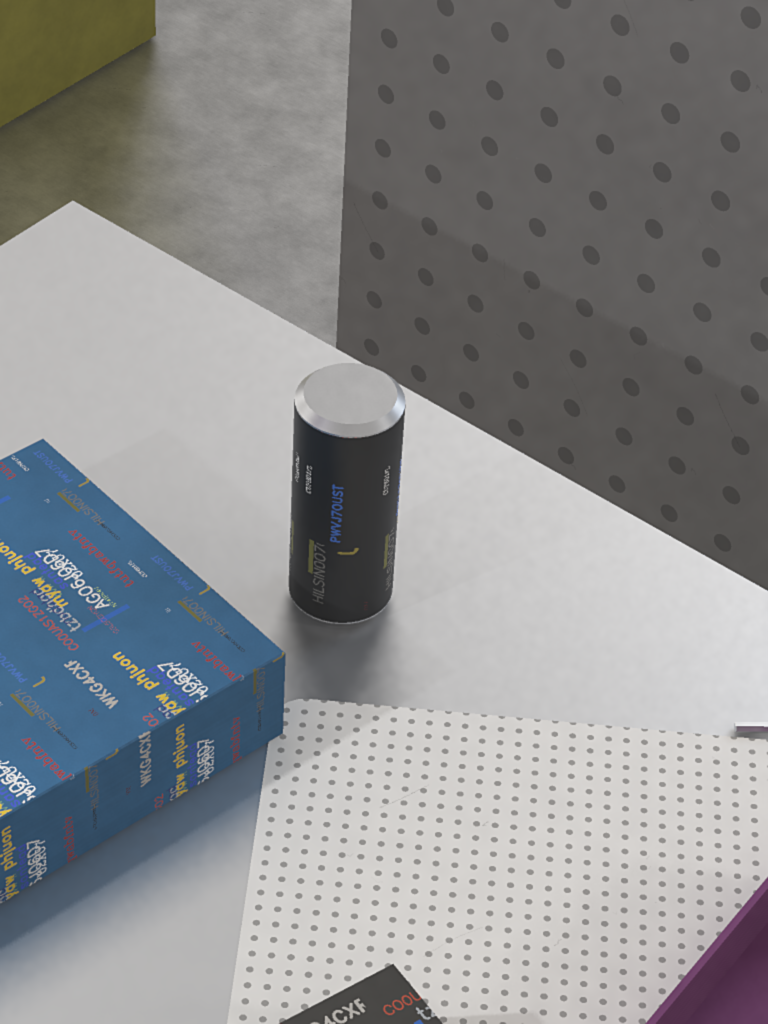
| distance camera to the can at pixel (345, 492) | 1.27 m |
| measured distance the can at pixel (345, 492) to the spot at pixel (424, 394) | 0.65 m |
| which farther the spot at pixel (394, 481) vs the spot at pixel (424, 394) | the spot at pixel (424, 394) |
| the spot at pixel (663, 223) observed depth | 1.67 m |
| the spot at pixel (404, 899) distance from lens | 1.21 m |
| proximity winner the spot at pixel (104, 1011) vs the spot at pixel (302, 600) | the spot at pixel (104, 1011) |
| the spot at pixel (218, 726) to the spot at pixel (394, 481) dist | 0.15 m |
